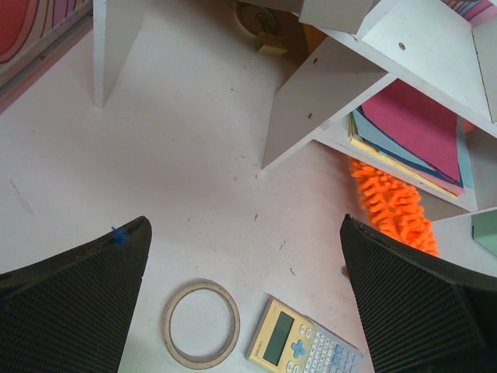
The Euclidean distance from the gripper fingertips to the calculator is 29.8 centimeters.
The Euclidean distance from the gripper fingertips to the tape roll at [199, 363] is 26.4 centimeters.
